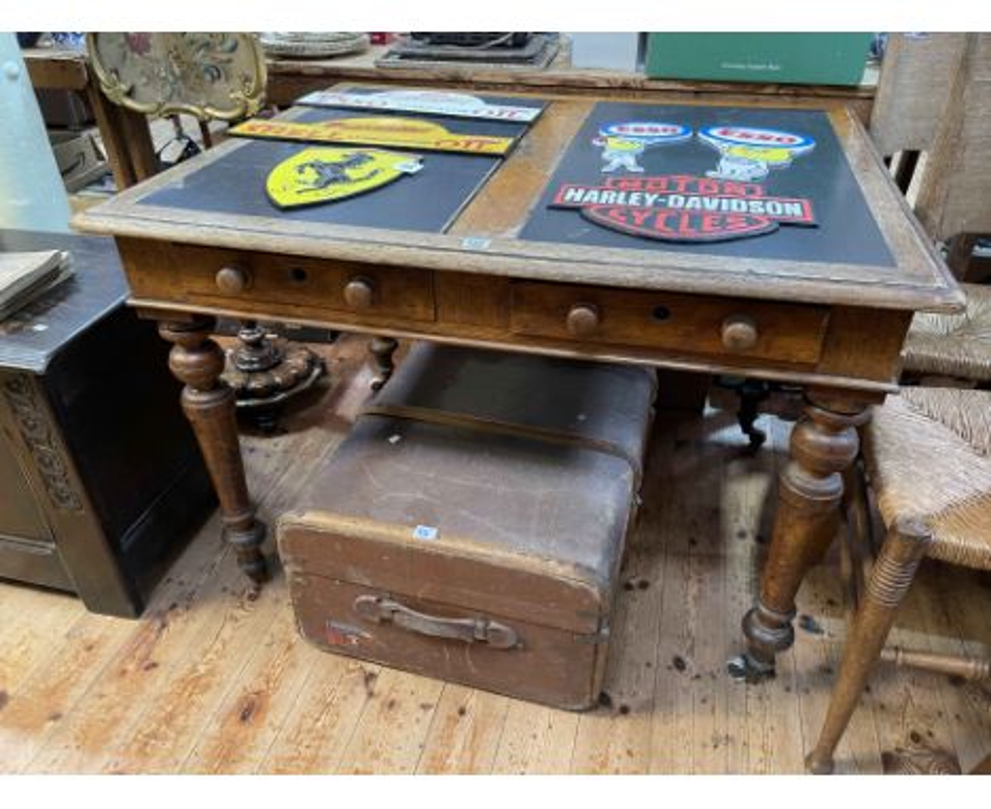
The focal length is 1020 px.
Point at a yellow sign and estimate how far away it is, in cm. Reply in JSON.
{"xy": [375, 134], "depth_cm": 184.1}
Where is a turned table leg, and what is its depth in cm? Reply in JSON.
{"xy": [801, 522], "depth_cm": 157.7}
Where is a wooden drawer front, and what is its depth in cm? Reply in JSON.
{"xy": [672, 320], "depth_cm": 144.3}
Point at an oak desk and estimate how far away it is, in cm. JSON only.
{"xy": [551, 306], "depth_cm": 147.3}
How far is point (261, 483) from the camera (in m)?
2.33
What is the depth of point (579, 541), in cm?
161.0
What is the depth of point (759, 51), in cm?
205.2
